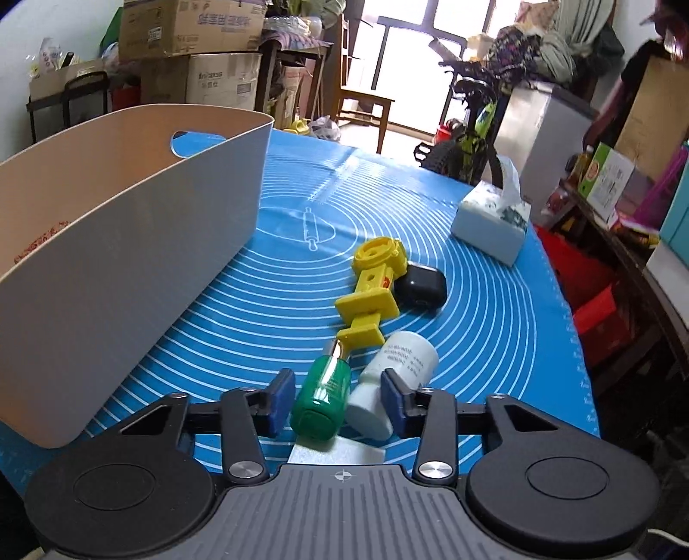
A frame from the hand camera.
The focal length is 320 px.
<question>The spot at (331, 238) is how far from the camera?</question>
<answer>12.6 in</answer>
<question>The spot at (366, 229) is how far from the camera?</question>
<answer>13.6 in</answer>
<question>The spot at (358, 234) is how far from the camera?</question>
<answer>13.2 in</answer>
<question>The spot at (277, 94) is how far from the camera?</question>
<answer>48.7 in</answer>
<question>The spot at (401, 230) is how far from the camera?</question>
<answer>14.2 in</answer>
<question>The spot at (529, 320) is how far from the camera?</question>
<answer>11.4 in</answer>
